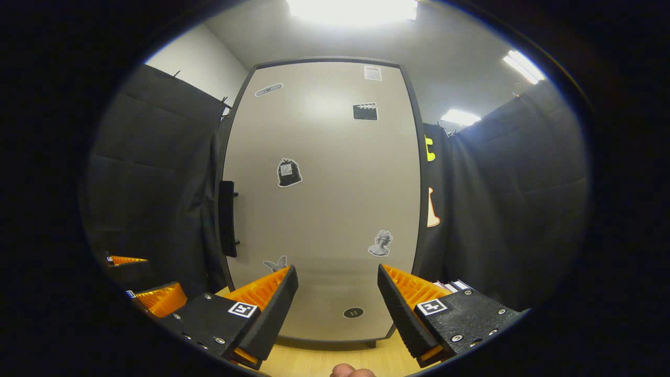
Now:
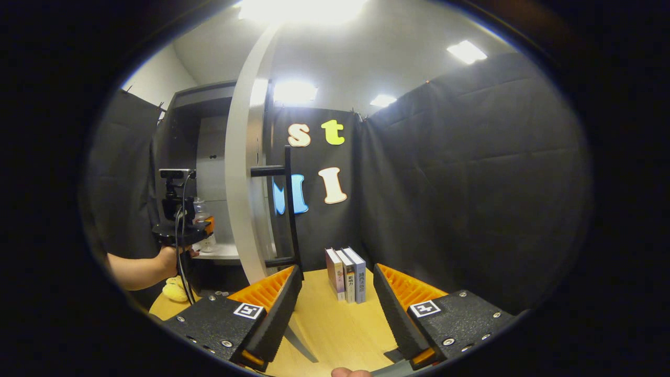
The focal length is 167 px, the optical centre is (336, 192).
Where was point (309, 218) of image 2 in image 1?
hidden
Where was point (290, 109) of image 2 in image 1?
hidden
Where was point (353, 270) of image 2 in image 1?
hidden
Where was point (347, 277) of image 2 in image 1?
hidden
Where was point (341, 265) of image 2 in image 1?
hidden
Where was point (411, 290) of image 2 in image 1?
on the gripper
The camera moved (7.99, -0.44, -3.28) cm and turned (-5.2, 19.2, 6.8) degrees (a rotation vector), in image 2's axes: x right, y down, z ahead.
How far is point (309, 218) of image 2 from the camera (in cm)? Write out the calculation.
In image 1: hidden, so can't triangulate
Depth by eye ≈ 107.2 cm
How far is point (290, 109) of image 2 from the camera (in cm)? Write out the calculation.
In image 1: hidden, so can't triangulate
Depth by eye ≈ 118.3 cm
